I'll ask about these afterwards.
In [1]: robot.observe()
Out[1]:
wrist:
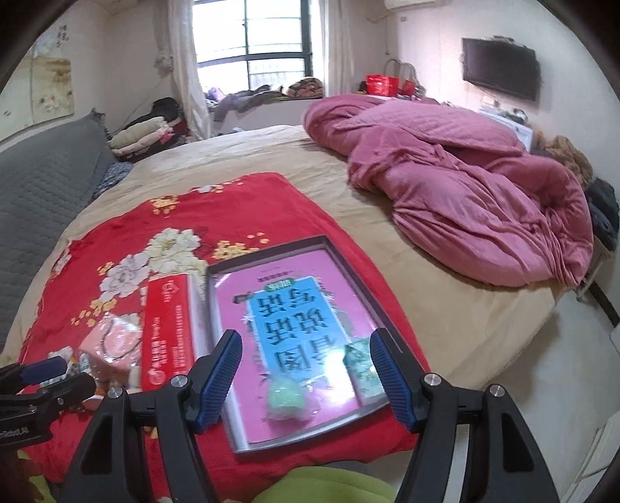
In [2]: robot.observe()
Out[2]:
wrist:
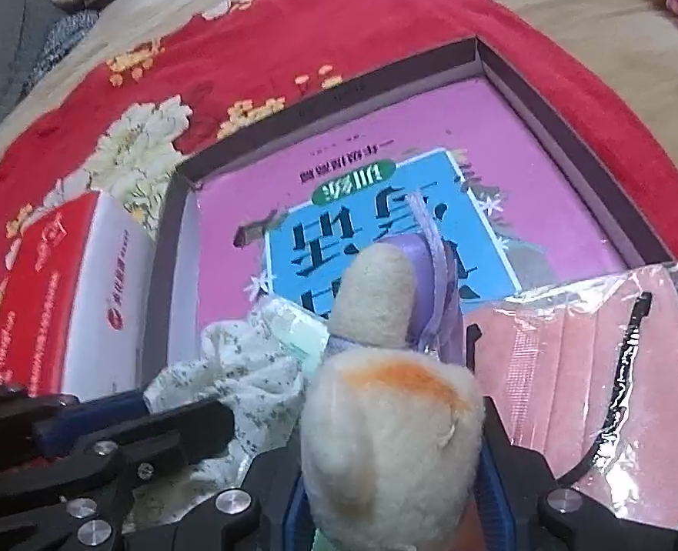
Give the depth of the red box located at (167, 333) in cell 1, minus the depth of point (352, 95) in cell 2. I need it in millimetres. -67 millimeters
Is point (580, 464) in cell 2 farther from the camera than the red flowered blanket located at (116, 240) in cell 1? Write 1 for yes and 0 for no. 0
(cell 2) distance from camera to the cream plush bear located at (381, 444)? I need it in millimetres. 74 millimeters
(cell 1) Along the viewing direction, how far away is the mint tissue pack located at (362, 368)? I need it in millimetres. 248 millimeters
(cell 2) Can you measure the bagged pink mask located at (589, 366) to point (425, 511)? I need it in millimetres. 75 millimeters
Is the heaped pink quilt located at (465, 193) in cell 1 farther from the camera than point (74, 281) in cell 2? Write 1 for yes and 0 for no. 1
